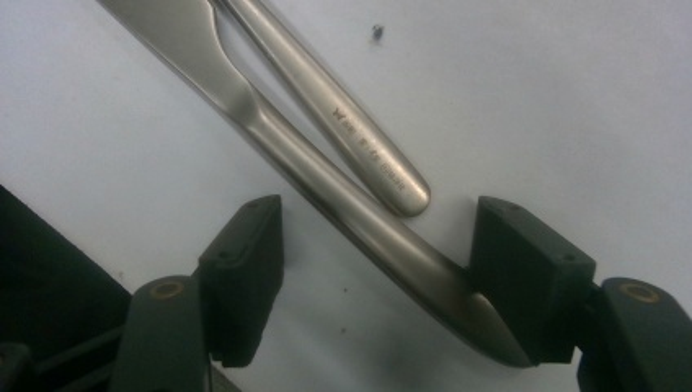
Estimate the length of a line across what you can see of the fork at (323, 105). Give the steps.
Physical size ≈ 1.3 cm
Edges: (310, 117), (342, 88)
Apparent size = sqrt((342 - 310)^2 + (117 - 88)^2) = 43 px
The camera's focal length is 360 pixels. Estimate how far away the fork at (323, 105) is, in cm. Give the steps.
Depth = focal length * physical size / apparent size = 360 * 1.3 / 43 = 10.9 cm
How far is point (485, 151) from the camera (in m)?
0.107
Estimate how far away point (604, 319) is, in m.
0.058
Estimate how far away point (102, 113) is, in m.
0.106
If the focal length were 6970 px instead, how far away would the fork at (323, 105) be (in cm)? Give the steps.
Depth = focal length * physical size / apparent size = 6970 * 1.3 / 43 = 210.7 cm
